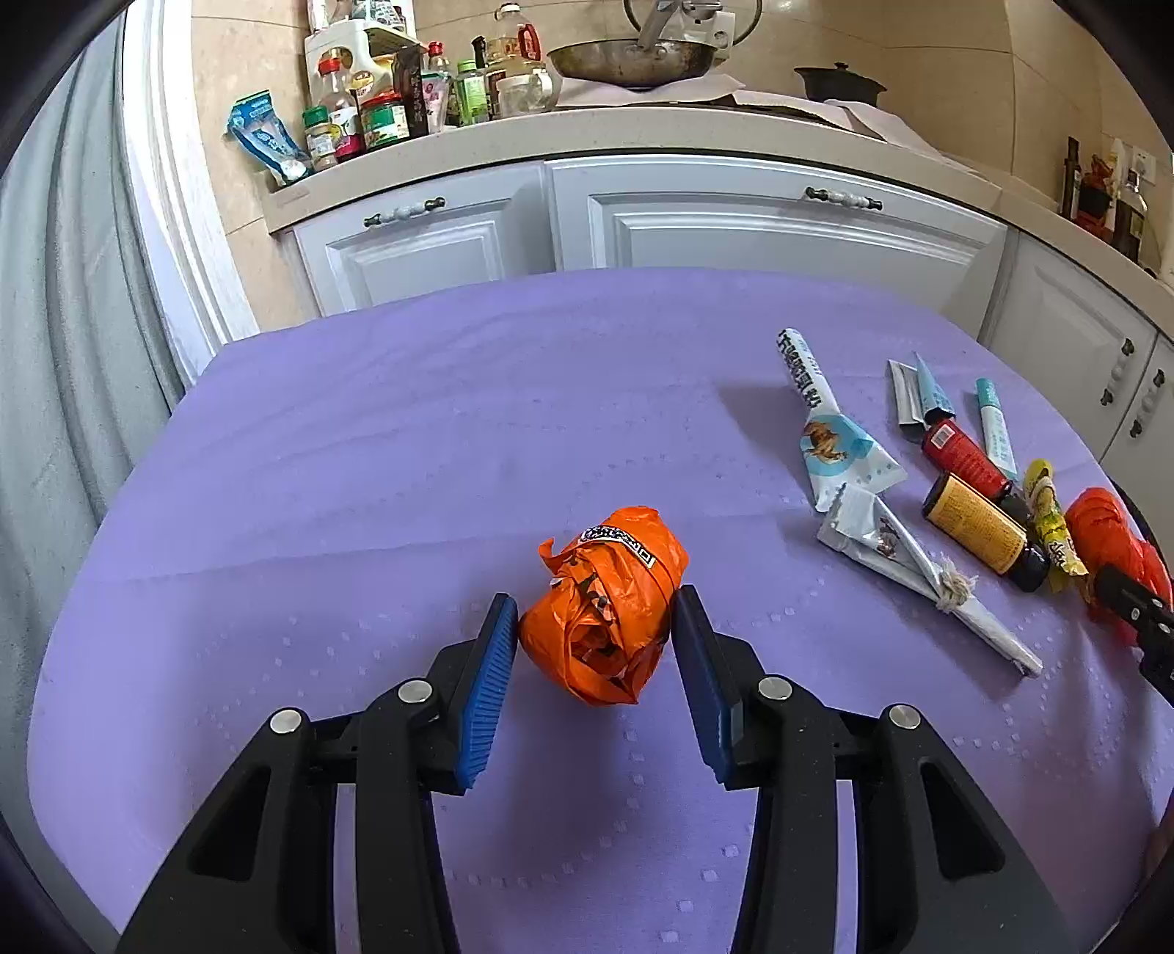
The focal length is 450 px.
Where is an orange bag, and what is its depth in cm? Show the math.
Pixel: (596, 634)
Edge pixels: (551, 587), (667, 618)
Span in pixels = √((667 - 551)² + (618 - 587)²) = 120 px
Physical span ≈ 3.0 cm
Depth = focal length × physical span / span in pixels = 450 × 3.0 / 120 = 11.2 cm
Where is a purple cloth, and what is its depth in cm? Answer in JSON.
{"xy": [328, 514], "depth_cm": 19.2}
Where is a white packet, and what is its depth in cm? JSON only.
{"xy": [862, 528], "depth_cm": 14.4}
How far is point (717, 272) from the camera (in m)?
0.361
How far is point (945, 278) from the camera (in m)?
0.511
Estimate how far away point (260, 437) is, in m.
0.246
